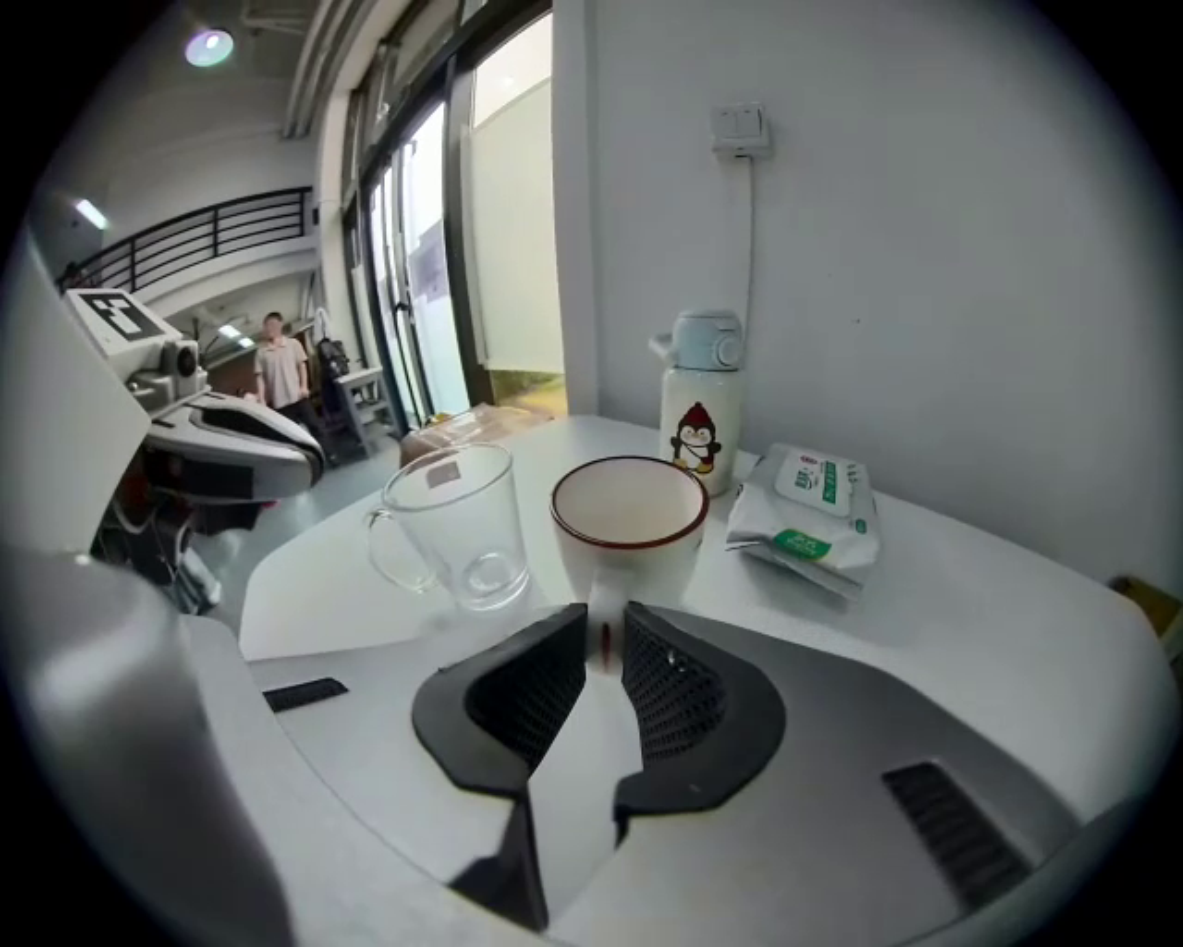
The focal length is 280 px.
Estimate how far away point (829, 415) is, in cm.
34.6
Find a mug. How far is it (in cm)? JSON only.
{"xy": [631, 518], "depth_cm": 14.8}
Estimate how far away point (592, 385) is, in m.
0.580
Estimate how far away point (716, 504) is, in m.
0.270
